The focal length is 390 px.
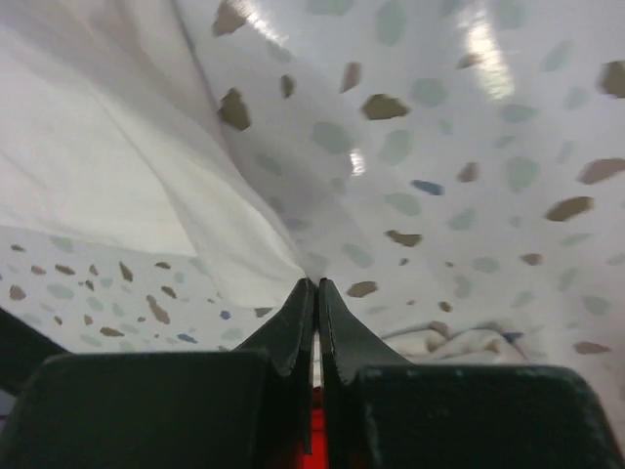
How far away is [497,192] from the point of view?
0.189m

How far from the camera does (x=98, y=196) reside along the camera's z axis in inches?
8.62

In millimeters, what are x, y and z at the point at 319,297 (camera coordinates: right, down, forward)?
(0, 18, 120)

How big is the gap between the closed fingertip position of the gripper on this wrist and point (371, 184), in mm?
71

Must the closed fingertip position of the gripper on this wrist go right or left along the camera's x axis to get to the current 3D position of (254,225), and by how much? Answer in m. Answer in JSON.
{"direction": "left", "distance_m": 0.035}

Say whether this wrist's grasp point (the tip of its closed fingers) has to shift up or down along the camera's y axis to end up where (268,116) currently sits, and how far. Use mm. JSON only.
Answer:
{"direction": "up", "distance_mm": 76}

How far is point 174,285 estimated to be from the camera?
263 mm

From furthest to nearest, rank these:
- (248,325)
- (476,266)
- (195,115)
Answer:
(248,325), (476,266), (195,115)

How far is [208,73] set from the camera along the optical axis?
0.171m

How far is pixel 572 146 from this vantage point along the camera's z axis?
0.556 feet

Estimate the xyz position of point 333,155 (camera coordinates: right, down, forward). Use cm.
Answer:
(0.6, -4.1, 18.8)

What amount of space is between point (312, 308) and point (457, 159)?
0.369ft

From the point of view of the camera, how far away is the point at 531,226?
19.8 centimetres

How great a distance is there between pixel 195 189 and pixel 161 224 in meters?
0.044

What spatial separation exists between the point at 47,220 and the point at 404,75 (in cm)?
22.6

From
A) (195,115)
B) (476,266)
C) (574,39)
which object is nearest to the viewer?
(574,39)

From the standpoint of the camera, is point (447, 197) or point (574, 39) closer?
point (574, 39)

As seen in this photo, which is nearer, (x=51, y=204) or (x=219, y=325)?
(x=51, y=204)

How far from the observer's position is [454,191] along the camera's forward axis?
0.191 metres

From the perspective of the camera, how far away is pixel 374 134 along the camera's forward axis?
0.179 meters

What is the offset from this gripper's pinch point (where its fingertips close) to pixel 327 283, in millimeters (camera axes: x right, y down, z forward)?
(4, -3, -16)

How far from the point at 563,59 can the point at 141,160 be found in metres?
0.199

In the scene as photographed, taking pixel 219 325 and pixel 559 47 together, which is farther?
pixel 219 325

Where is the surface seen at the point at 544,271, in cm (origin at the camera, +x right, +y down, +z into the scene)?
(12.6, 1.7, 21.4)

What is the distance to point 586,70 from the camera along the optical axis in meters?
0.151

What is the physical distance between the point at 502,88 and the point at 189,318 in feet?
0.802

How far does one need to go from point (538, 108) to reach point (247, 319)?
0.708 ft
